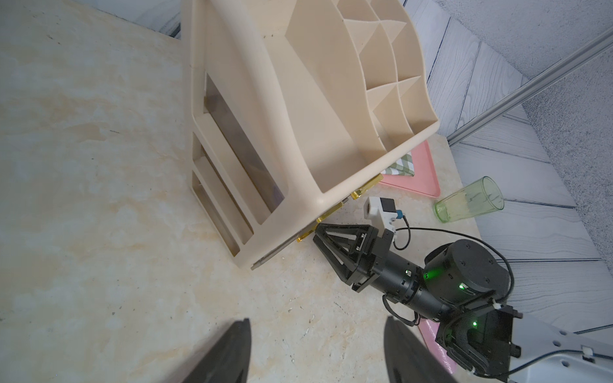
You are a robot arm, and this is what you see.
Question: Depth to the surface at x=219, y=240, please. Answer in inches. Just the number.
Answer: 13.2

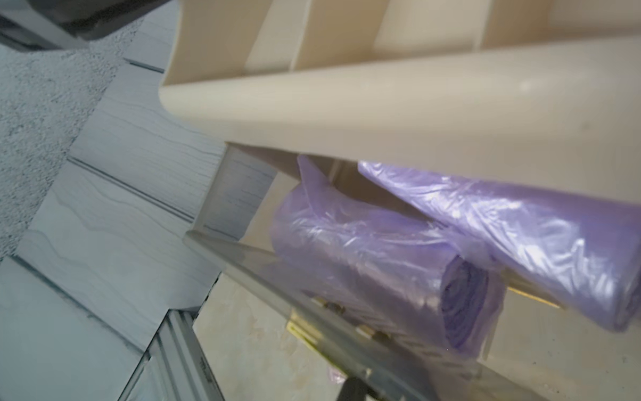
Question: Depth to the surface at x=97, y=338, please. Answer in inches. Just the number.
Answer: 23.0

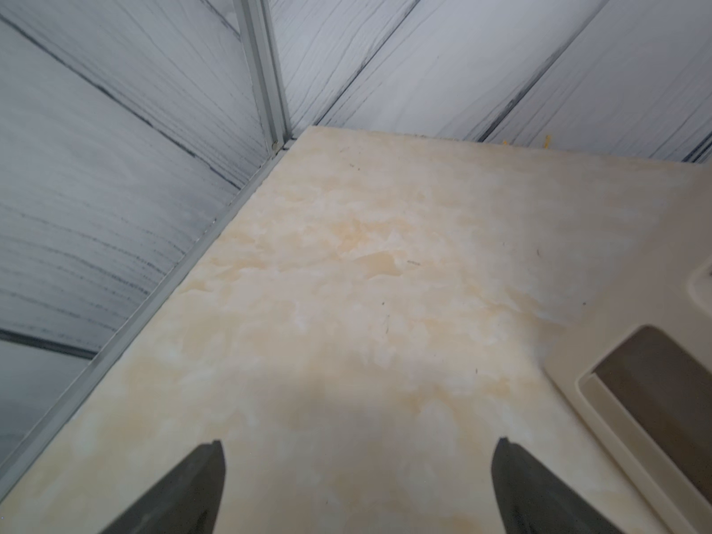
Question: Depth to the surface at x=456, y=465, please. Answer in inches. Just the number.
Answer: 6.0

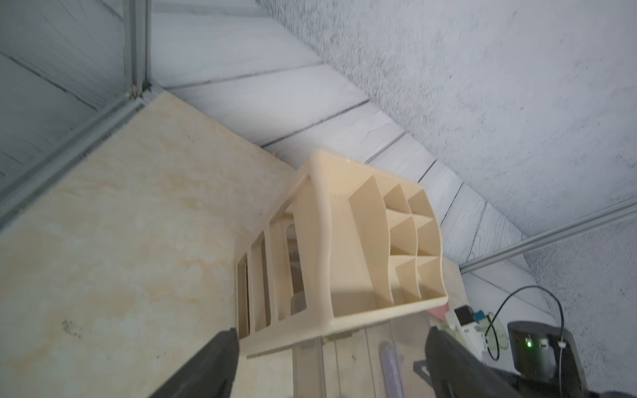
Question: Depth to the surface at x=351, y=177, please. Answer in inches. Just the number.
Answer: 10.6

